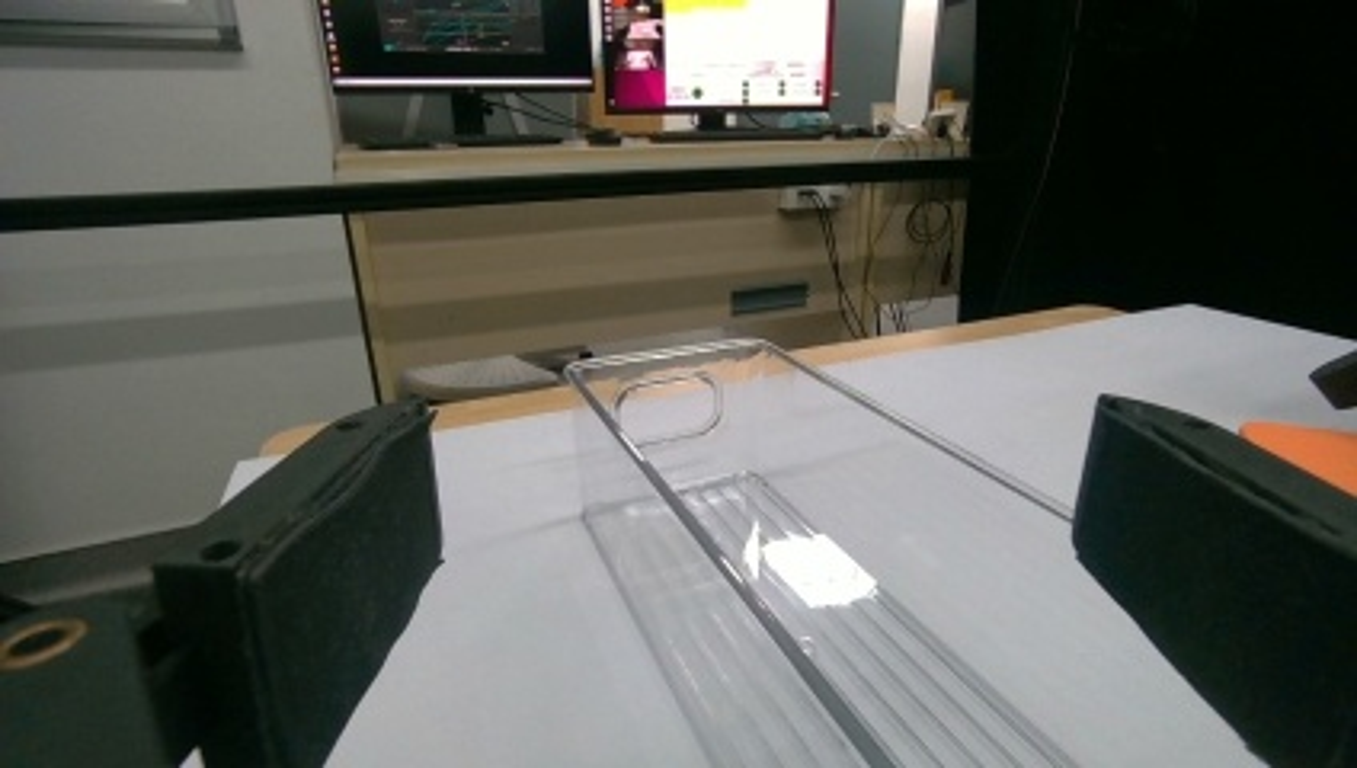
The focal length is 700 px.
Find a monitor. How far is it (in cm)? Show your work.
Position in the image: (708, 59)
Edges: (603, 64), (830, 64)
Size in the image = 830 - 603 = 227 px
Physical size ≈ 63.1 cm
Distance = focal length * physical size / size in the image = 700 * 63.1 / 227 = 194.6 cm
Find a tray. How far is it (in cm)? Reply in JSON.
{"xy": [740, 456], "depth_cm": 35.3}
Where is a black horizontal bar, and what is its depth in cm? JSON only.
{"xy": [78, 212], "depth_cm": 88.3}
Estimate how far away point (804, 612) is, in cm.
26.0
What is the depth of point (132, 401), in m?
1.247
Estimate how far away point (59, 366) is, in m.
1.187
